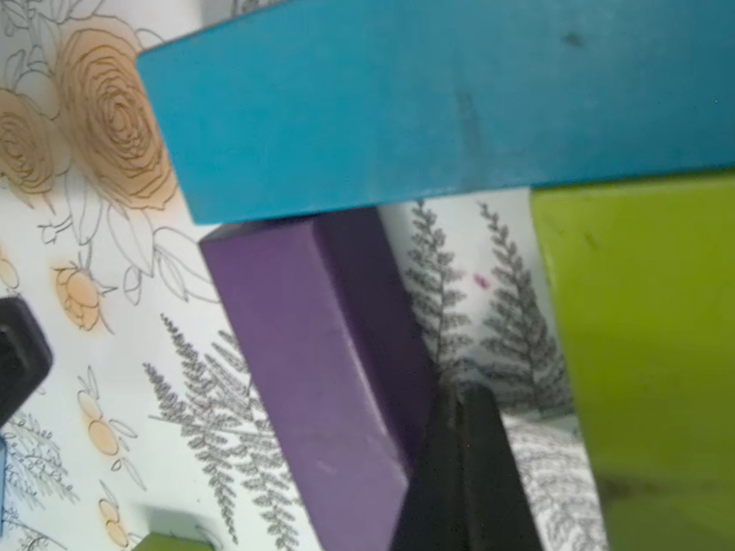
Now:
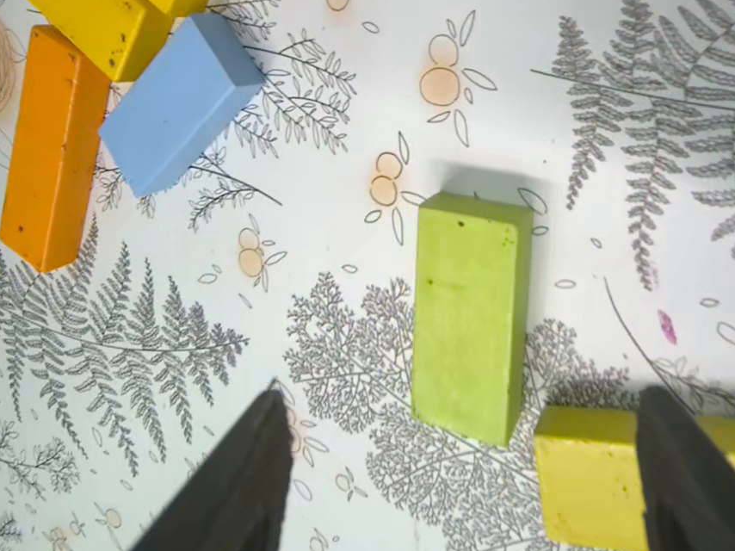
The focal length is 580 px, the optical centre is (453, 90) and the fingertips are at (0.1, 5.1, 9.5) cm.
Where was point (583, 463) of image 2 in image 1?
out of view
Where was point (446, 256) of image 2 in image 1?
out of view
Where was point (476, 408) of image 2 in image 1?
out of view
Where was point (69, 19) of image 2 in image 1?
out of view
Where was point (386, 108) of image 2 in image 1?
[83, 460]
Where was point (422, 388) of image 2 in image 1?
out of view
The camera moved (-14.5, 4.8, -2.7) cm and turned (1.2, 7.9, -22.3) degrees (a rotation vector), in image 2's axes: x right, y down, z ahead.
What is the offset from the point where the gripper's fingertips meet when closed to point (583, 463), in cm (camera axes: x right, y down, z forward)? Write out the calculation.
In image 1: out of view, so can't triangulate
Estimated depth ≈ 15.3 cm
Right of the camera ≈ 3.4 cm
Down from the camera ≈ 9.2 cm
Offset = (right, down, depth) - fingertips = (3.4, 9.2, 15.3) - (0.1, 5.1, 9.5) = (3.3, 4.1, 5.8) cm
Between the fingers? no
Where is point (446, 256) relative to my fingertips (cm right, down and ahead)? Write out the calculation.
In image 1: out of view, so can't triangulate
Estimated depth ≈ 16.1 cm
Right of the camera ≈ -0.2 cm
Down from the camera ≈ 4.3 cm
Offset = (right, down, depth) - fingertips = (-0.2, 4.3, 16.1) - (0.1, 5.1, 9.5) = (-0.3, -0.8, 6.6) cm
Between the fingers? no
